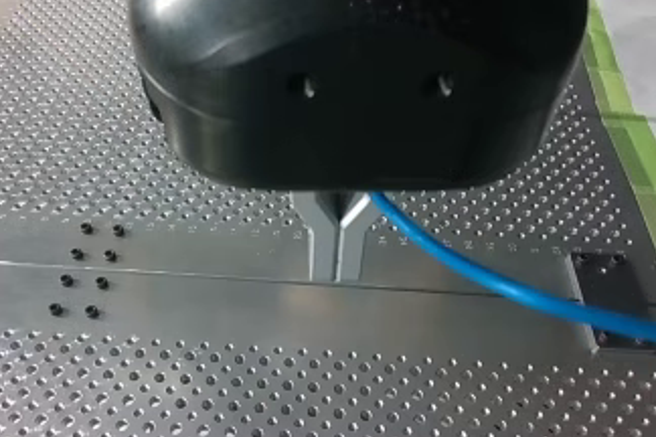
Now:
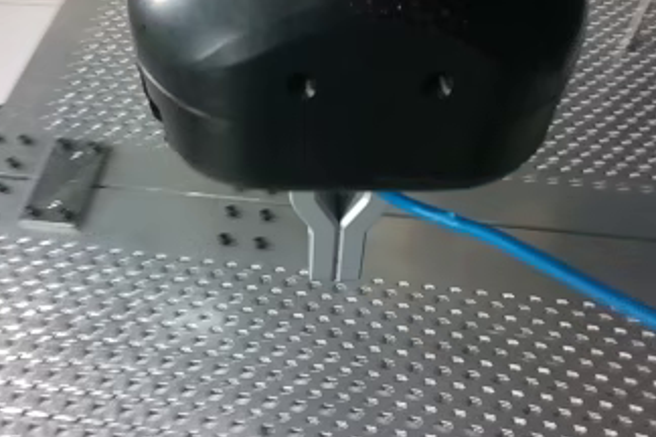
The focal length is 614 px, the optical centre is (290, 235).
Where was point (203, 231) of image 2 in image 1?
[37, 304]
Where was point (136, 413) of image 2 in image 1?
out of view
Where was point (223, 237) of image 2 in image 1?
[56, 309]
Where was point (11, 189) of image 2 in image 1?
out of view
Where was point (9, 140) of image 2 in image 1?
out of view
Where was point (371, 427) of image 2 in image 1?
out of view
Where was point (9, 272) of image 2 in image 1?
out of view
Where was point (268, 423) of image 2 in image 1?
out of view
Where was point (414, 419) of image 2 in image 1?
out of view
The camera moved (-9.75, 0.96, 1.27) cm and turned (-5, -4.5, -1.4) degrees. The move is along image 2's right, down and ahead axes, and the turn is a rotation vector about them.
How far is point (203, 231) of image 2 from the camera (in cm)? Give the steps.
Match in image 1: (37, 304)
Lens distortion: small
Without the rotation = (37, 304) rotated by (5, 4.5, 1.4) degrees = (92, 244)
Disparity in x = 92 − 203 = -111 px
Pixels from centre = 92 − 290 = -198 px
Depth = (focal length × move right − pixels from centre × move ahead) ÷ disparity = (614 × (-9.75) − (-198) × 1.27) ÷ (-111) = (-5986.5 − (-251.46)) ÷ (-111) = -5735.04 ÷ (-111) = 51.7 cm
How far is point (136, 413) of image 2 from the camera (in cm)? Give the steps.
Match in image 1: out of view, so can't triangulate
Depth ≈ 43.2 cm
